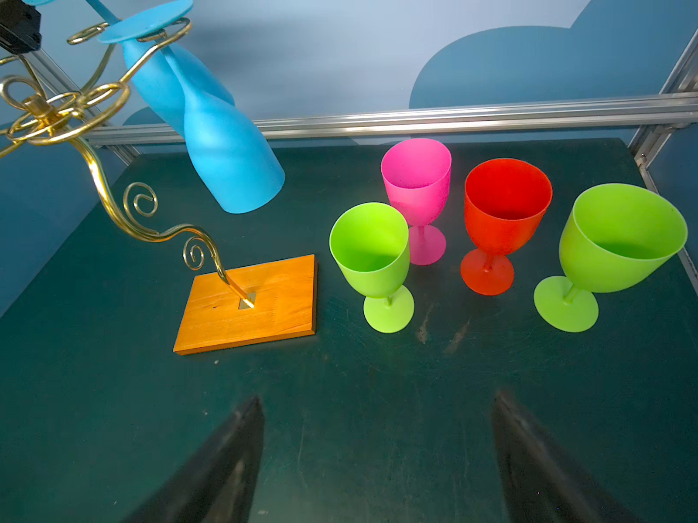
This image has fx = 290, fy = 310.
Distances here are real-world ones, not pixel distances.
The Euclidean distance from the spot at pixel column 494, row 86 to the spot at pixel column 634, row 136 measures 26.1 cm.
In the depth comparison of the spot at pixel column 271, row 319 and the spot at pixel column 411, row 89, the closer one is the spot at pixel column 271, row 319.
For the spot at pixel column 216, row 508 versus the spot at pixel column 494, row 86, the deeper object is the spot at pixel column 494, row 86.
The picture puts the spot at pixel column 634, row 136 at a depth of 46.7 cm.
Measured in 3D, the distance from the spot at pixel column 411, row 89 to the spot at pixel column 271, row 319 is 45.2 cm.
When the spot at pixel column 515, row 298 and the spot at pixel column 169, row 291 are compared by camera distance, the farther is the spot at pixel column 169, row 291.
